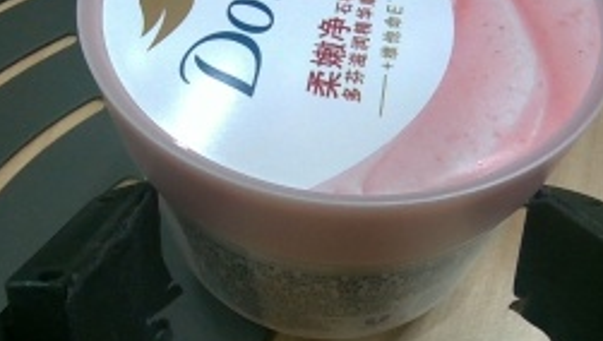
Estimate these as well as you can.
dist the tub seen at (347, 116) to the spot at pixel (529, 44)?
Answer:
3.0 cm
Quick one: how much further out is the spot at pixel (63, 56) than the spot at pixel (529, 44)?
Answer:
12.9 cm
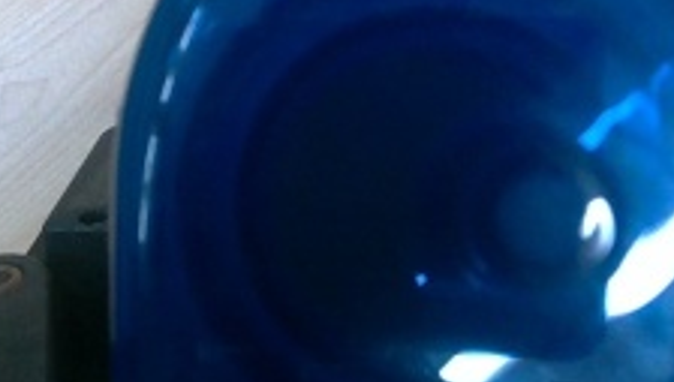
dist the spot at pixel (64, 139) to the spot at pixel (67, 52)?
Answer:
2.7 cm
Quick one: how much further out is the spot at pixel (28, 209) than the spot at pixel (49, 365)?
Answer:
13.0 cm
